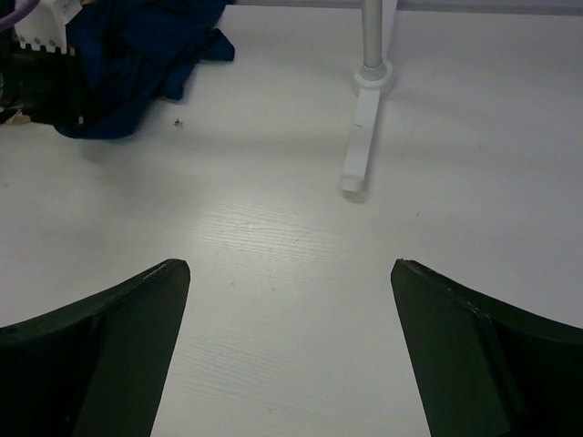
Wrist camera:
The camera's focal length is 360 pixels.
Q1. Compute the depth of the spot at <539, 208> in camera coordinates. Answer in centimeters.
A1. 42.3

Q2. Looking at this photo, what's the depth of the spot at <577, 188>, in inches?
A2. 16.7

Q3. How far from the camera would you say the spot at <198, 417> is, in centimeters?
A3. 39.9

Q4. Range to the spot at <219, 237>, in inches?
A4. 18.8

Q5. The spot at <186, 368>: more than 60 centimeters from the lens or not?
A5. nope

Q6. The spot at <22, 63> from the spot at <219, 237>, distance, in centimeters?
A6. 29.1

